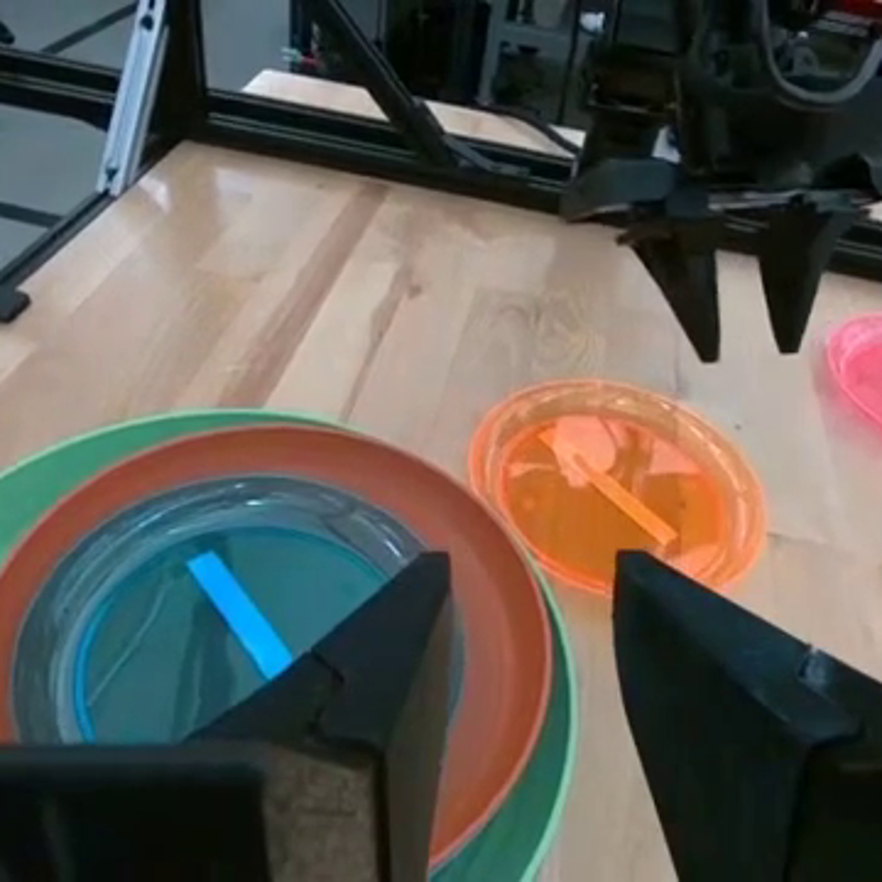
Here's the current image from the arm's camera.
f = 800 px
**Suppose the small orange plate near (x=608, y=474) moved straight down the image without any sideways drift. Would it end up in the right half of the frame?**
Yes.

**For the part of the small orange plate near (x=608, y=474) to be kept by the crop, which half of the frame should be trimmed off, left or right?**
Left.

